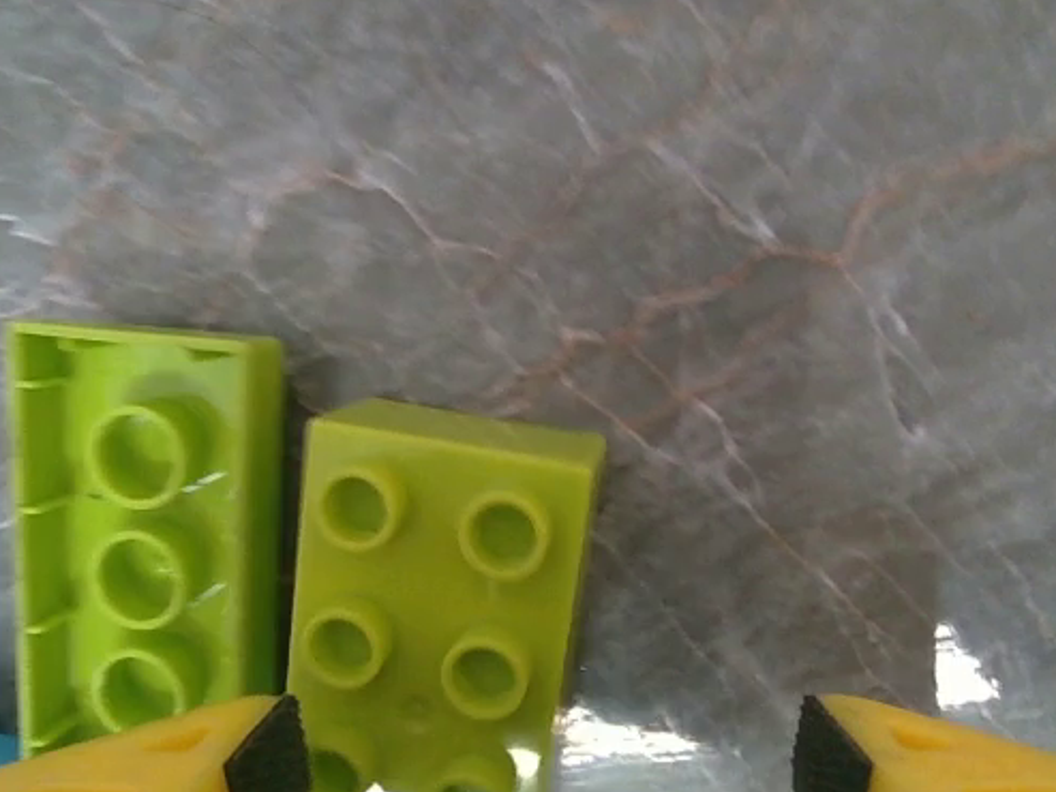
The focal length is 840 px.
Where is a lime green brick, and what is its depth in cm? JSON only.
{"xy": [144, 427], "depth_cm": 10.7}
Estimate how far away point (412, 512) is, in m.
0.09
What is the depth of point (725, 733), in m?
0.11
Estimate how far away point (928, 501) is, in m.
0.10
